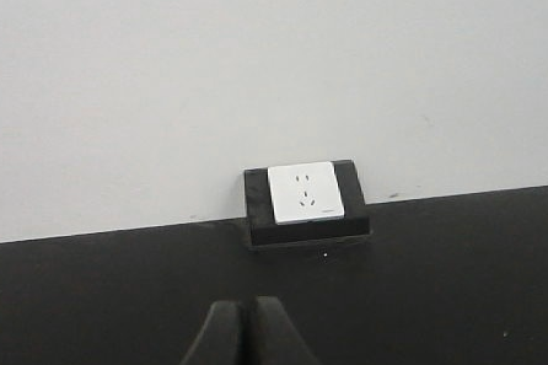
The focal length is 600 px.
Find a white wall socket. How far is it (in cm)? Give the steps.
Position in the image: (305, 189)
Opposite edges: (271, 196), (338, 189)
Apparent size = √((338 - 271)² + (196 - 189)²) = 67 px
Real size ≈ 8.5 cm
Distance = focal length × real size / apparent size = 600 × 8.5 / 67 = 76.1 cm
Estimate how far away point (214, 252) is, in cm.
73.1
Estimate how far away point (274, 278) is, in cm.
66.4
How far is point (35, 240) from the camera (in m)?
0.807
